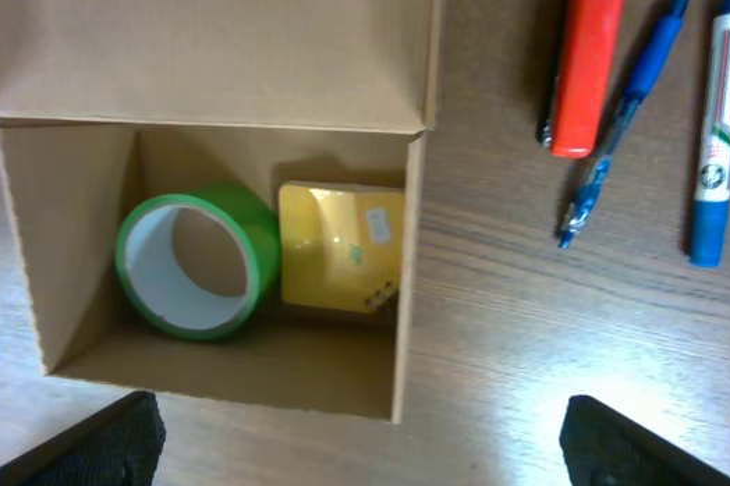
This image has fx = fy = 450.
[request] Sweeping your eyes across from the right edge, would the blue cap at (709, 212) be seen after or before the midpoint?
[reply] Before.
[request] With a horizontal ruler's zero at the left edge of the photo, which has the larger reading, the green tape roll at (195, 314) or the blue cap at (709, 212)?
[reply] The blue cap.
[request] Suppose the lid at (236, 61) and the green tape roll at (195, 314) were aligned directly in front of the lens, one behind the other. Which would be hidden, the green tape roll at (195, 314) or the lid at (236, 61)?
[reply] The green tape roll.
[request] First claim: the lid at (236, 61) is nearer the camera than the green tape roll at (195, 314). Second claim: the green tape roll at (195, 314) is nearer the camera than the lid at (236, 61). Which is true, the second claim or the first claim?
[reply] The first claim.
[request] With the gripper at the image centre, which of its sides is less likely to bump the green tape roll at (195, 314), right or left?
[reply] Right.
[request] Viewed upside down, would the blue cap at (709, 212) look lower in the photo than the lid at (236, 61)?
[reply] No.
